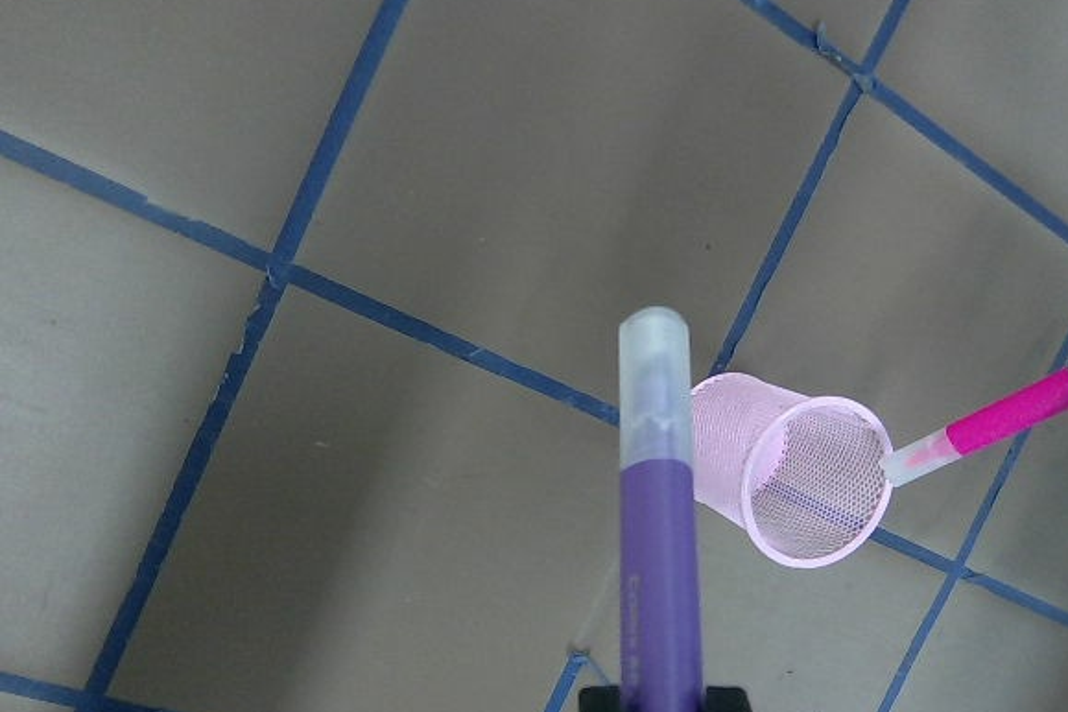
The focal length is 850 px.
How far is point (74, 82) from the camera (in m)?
0.370
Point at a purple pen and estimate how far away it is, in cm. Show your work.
Pixel: (657, 569)
Edges: (621, 591), (698, 589)
Size in the image = √((698 − 621)² + (591 − 589)²) = 77 px
Actual size ≈ 1.5 cm
Distance from the camera = focal length × actual size ÷ size in the image = 850 × 1.5 ÷ 77 = 16.6 cm
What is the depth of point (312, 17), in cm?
39.5
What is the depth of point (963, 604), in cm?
62.3
